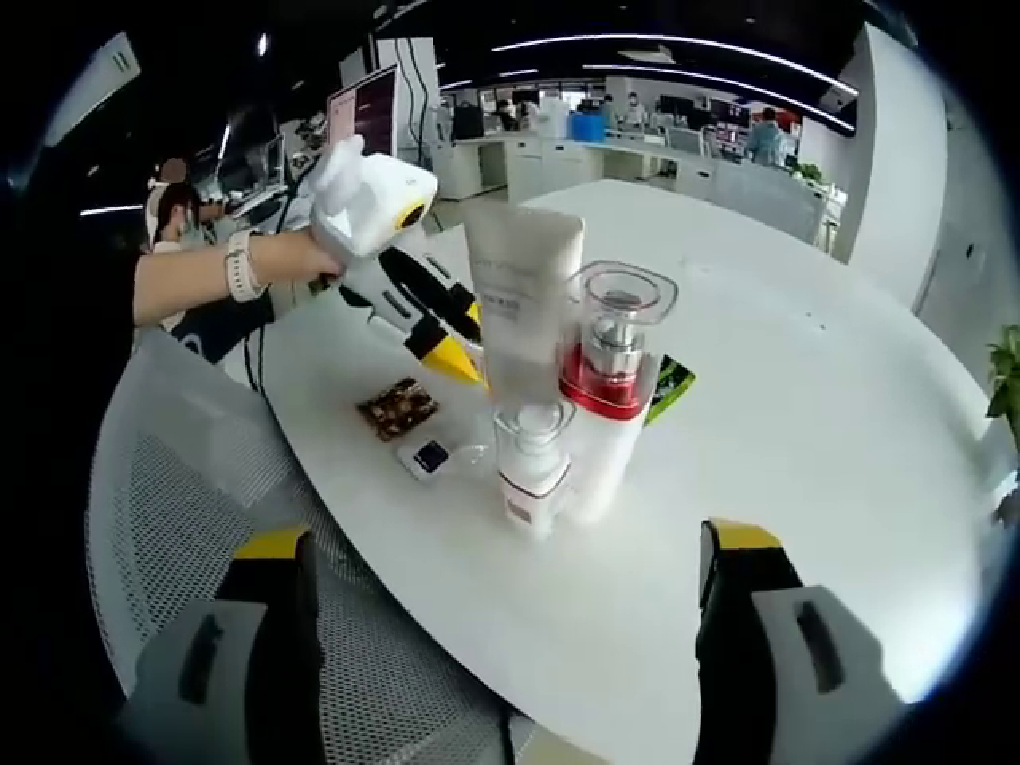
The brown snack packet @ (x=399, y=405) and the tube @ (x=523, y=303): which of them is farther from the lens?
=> brown snack packet
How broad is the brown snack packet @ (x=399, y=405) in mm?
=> 60
